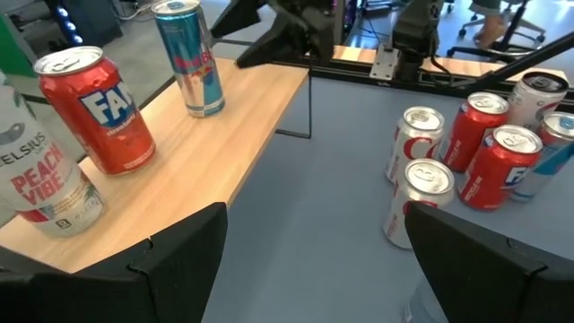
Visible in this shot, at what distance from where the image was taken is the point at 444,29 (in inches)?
111.87

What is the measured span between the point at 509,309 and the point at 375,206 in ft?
1.34

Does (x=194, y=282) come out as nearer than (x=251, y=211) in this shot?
Yes

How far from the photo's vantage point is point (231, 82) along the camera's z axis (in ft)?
1.48

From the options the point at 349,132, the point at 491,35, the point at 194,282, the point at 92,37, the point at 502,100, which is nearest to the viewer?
the point at 194,282

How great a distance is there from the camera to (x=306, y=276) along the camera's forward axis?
38.4 cm

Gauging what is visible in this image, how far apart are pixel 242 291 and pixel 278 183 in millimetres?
190

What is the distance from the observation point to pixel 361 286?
1.219 feet

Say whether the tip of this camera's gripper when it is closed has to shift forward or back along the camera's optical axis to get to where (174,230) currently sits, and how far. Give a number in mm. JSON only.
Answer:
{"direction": "back", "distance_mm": 30}

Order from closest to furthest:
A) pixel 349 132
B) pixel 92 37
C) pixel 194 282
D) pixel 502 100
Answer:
pixel 194 282
pixel 502 100
pixel 349 132
pixel 92 37

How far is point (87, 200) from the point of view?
25.9 centimetres

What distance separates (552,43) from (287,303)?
65.7 centimetres

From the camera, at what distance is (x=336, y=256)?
1.323 feet

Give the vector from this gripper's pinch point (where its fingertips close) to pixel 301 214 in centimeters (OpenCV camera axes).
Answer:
(0.8, 6.1, 34.5)

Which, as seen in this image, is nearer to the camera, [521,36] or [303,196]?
[303,196]

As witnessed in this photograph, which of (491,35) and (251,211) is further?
(491,35)

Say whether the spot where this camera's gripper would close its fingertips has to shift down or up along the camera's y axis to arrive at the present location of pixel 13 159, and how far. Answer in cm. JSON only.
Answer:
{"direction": "up", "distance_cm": 2.2}

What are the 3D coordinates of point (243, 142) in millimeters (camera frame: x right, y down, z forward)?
(-56, -26, 349)

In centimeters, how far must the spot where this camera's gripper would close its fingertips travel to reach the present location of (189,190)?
22.4

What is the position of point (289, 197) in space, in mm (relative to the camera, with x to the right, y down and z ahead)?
(-1, 56, 481)

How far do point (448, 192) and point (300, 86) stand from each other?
255 mm

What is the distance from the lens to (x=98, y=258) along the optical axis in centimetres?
24.4

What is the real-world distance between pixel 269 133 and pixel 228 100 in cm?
9.6

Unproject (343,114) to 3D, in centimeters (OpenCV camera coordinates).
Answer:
(11.7, -10.8, 63.8)

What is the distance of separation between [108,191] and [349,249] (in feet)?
1.01

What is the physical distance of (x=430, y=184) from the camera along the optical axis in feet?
1.08

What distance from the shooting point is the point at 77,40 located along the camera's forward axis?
2.64 meters
